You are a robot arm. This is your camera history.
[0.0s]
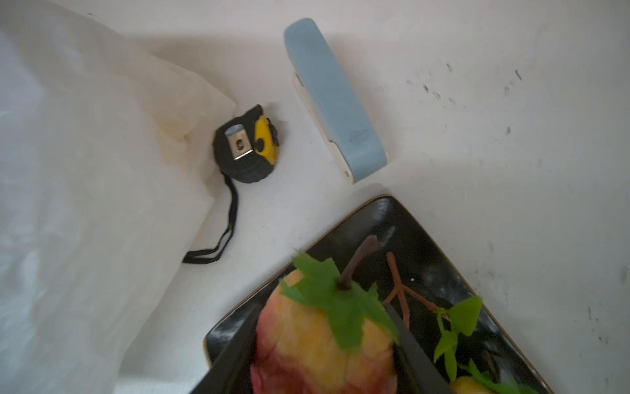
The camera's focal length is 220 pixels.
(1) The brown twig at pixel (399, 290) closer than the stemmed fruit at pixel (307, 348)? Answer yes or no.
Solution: no
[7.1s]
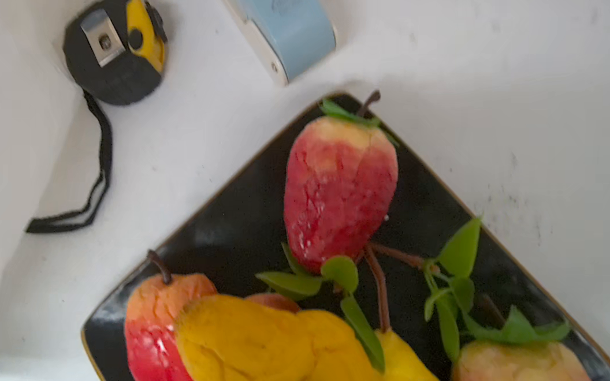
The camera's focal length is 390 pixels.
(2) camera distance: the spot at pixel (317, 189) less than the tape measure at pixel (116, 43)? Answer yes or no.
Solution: yes
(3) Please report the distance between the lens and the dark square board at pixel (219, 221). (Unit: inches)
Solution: 8.5 inches
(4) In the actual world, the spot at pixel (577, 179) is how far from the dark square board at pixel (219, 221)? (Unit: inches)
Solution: 7.7 inches
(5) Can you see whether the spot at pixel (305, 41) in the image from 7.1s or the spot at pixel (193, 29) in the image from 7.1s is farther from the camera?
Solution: the spot at pixel (193, 29) in the image from 7.1s
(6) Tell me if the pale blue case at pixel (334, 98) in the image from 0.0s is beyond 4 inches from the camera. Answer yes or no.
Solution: yes
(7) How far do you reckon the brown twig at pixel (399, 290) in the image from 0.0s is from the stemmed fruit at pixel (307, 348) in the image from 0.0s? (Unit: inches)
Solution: 5.3 inches
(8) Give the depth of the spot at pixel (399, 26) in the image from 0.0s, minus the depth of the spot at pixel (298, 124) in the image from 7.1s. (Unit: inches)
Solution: 1.9 inches
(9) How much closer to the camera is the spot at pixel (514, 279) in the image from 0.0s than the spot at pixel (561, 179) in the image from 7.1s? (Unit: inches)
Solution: 1.9 inches
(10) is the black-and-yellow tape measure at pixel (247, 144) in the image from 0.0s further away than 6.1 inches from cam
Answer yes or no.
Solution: yes
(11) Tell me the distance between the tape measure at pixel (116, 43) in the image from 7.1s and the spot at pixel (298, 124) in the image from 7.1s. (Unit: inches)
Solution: 4.8 inches
